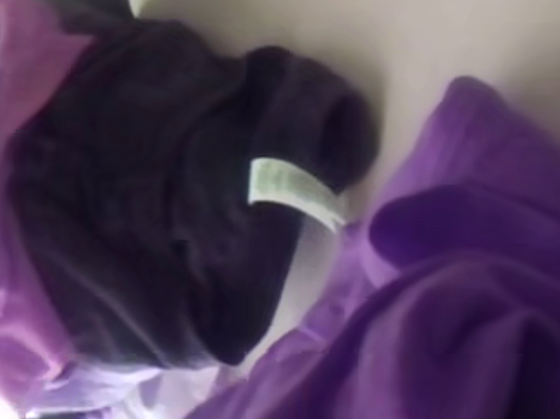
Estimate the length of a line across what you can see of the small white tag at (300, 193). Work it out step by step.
Real span ≈ 3.8 cm
Endpoints: (251, 176), (345, 209)
Span in the image = sqrt((345 - 251)^2 + (209 - 176)^2) = 100 px
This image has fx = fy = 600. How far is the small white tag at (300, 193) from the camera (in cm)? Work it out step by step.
Distance from the camera = focal length * real span / span in the image = 600 * 3.8 / 100 = 22.8 cm
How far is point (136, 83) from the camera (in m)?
0.281
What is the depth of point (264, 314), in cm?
25.3
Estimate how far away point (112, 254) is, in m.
0.248
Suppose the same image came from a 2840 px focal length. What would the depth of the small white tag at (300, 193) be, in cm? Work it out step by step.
Distance from the camera = focal length * real span / span in the image = 2840 * 3.8 / 100 = 107.9 cm
